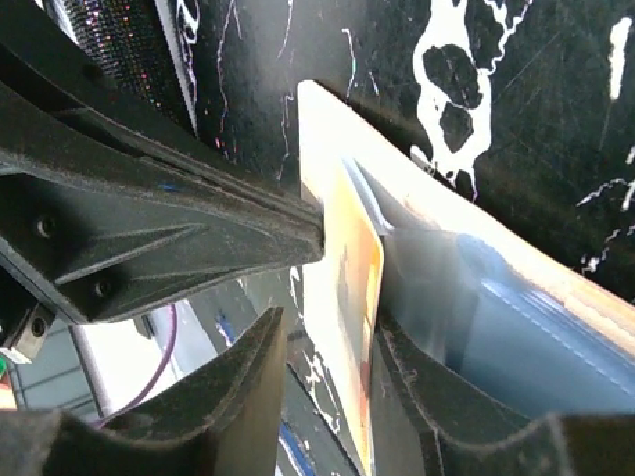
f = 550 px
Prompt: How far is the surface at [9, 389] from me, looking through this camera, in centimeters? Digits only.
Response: 241.2

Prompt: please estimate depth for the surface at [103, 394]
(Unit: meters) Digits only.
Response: 2.375

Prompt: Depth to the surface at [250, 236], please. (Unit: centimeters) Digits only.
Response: 16.2

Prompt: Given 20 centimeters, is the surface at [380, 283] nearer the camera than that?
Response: yes

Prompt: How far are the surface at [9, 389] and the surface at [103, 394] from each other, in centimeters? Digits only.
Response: 43.5

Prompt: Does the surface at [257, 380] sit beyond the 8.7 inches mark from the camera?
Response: no

